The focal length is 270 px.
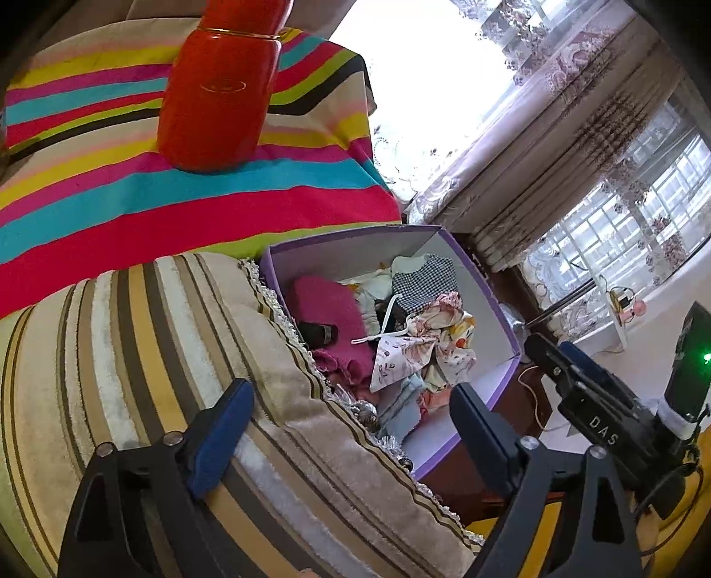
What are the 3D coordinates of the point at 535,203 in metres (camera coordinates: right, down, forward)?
(1.070, -0.588, 1.239)

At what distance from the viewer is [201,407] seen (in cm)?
10.0

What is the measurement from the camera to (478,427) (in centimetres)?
8.1

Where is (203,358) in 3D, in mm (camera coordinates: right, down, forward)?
(-70, 25, 115)

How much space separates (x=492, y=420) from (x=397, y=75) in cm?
99.3

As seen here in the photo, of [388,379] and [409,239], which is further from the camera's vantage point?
[409,239]

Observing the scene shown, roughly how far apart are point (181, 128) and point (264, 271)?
0.622 ft

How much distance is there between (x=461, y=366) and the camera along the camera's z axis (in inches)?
12.24

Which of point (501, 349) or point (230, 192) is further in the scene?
point (501, 349)

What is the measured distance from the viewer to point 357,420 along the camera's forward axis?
5.87 inches

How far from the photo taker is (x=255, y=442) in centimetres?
9.9

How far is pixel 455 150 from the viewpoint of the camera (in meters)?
1.06

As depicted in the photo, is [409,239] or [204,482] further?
[409,239]

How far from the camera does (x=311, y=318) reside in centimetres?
29.8

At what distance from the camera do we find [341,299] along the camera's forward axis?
31.7 centimetres

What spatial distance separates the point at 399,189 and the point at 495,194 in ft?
1.72

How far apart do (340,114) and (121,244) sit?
39.6cm

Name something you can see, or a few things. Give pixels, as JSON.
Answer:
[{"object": "red flask", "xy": [222, 85]}]
